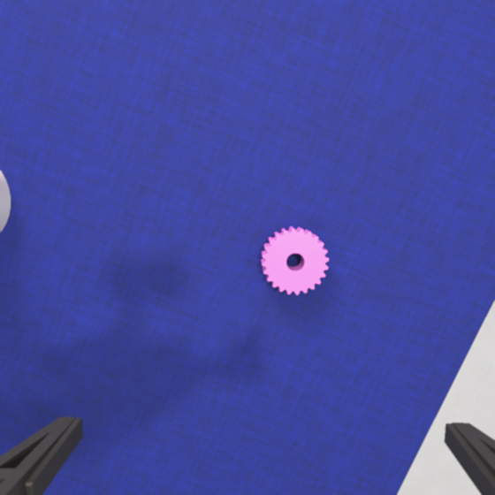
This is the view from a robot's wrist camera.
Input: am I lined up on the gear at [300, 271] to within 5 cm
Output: yes
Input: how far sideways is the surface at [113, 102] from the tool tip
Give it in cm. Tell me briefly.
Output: From here, 13 cm left.
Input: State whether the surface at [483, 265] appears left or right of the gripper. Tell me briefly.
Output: Pretty sure it's right.
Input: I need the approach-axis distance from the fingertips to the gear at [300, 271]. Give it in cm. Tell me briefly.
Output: That'd be 23 cm.
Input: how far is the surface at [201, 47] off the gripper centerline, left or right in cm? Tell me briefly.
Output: Just about 5 cm left.
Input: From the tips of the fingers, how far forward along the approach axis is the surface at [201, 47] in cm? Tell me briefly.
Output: 26 cm along the approach axis.
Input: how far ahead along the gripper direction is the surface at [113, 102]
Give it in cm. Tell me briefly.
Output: Around 25 cm forward.
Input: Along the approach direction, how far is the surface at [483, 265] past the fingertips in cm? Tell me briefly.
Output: The surface at [483, 265]: 26 cm.
